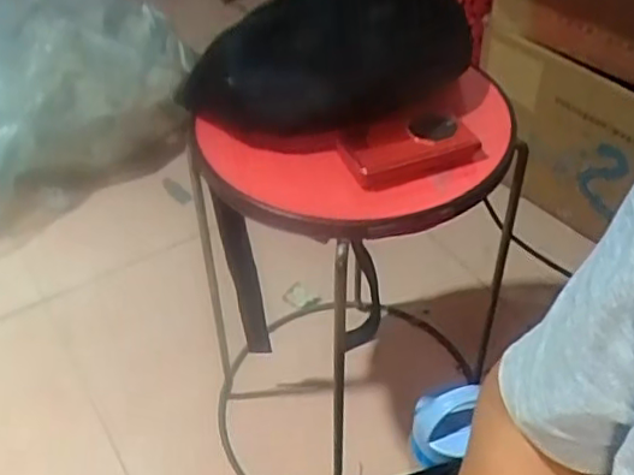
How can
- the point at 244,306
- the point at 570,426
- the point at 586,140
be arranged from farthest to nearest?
the point at 586,140
the point at 244,306
the point at 570,426

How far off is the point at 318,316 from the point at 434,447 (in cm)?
44.6

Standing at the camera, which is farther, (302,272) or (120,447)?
(302,272)

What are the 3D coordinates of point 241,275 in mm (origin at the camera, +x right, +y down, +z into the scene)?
(-96, 49, 905)

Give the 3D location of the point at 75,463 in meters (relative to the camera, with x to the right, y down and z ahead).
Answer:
(-0.323, 0.303, 0.955)

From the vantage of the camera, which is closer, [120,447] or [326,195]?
[326,195]

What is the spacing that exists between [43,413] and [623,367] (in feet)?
2.837

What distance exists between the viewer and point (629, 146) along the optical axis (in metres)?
1.084

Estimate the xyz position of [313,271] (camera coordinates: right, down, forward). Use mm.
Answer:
(-6, 54, 1138)

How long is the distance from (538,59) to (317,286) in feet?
1.604

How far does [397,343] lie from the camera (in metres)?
1.090

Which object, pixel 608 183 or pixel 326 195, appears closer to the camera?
pixel 326 195

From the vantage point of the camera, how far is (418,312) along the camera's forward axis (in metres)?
1.133

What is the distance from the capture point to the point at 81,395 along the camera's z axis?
994 mm

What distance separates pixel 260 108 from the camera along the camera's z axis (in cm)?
73.7

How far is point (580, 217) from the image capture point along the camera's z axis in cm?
125.1

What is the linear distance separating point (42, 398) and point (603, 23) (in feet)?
3.106

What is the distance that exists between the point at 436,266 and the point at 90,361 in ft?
1.755

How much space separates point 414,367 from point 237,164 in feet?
1.871

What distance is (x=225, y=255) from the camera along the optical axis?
86.3 centimetres

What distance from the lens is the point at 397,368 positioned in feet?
3.530

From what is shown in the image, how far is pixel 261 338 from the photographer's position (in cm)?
100.0

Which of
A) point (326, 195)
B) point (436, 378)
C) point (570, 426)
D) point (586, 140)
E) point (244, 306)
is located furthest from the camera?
point (586, 140)
